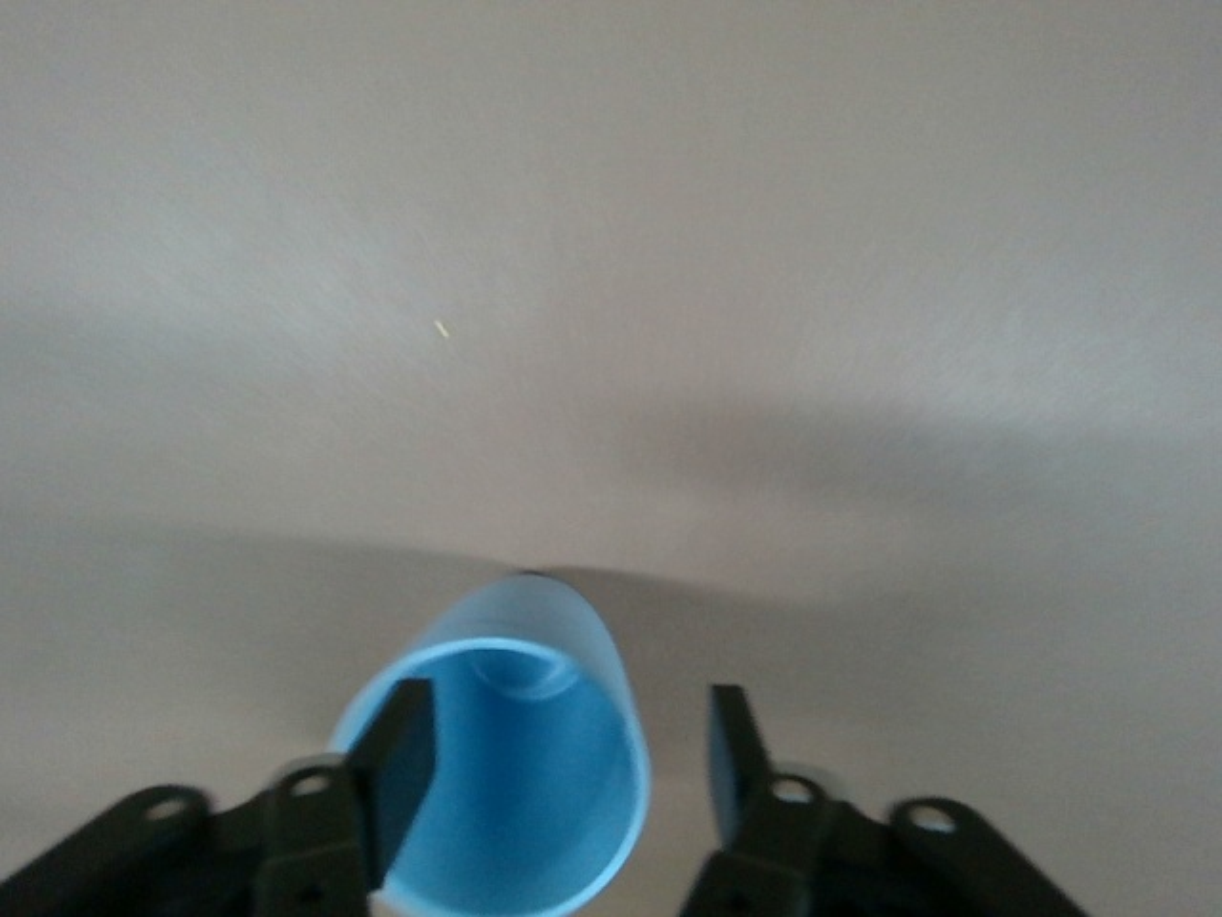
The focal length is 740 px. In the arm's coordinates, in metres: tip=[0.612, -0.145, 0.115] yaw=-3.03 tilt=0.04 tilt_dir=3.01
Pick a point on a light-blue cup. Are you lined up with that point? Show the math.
Light-blue cup: at (527, 822)
Going straight down, the gripper lands at: (577, 631)
Error right in the picture ~ -0.016 m
Error up in the picture ~ -0.051 m
Picture right, in the arm's axes = (cos(yaw), sin(yaw)) = (cos(-3.03), sin(-3.03)) = (-0.994, -0.111)
Picture up, in the arm's axes = (-sin(yaw), cos(yaw)) = (0.111, -0.994)
Move = error right * picture right + error up * picture up = -0.016 * (-0.994, -0.111) + (-0.051) * (0.111, -0.994) = (0.010, 0.052) m
Goal = tip + move = (0.612, -0.145) + (0.010, 0.052) = (0.622, -0.093) m
Distance to move = sqrt(0.010**2 + 0.052**2) = 0.053 m
Lined up (within 0.02 m)? 0.053 >= 0.02, so no
